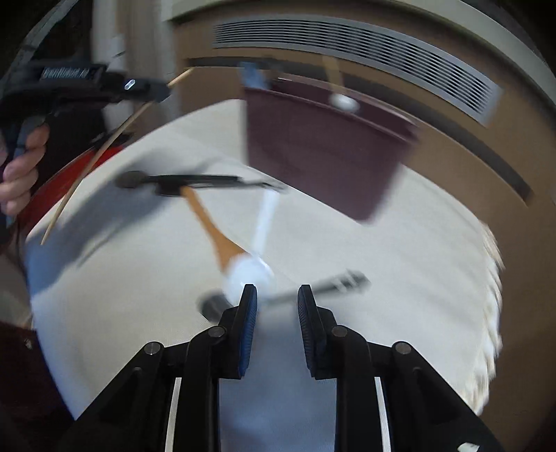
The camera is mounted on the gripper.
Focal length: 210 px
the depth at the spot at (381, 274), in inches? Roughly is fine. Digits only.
7
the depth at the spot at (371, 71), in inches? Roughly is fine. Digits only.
9
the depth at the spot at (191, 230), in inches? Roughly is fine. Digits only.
7
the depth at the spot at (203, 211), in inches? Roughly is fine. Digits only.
8
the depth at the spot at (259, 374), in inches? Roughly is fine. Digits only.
5
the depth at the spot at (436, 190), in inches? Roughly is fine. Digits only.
11
